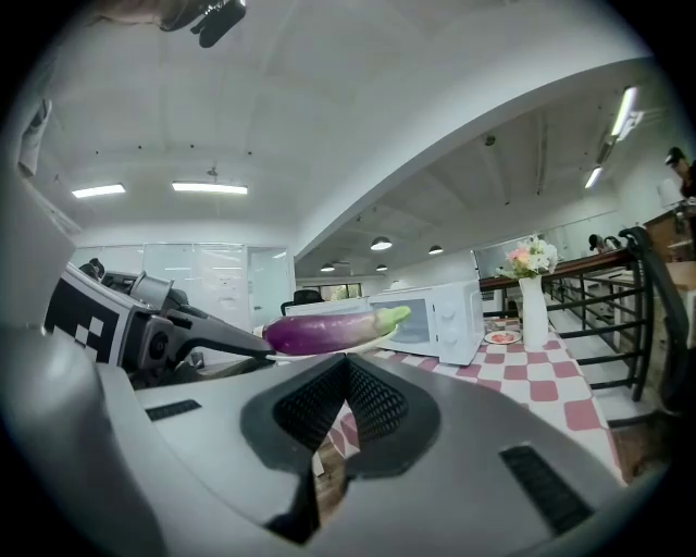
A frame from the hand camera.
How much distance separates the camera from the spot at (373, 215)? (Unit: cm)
423.4 cm
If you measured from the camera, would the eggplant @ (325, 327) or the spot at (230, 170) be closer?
the eggplant @ (325, 327)
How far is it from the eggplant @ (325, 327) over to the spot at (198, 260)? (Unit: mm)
3986 mm
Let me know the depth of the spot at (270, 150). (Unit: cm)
224.1 cm
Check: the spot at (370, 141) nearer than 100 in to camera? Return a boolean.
true
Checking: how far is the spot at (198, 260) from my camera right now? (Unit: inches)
104.7 in
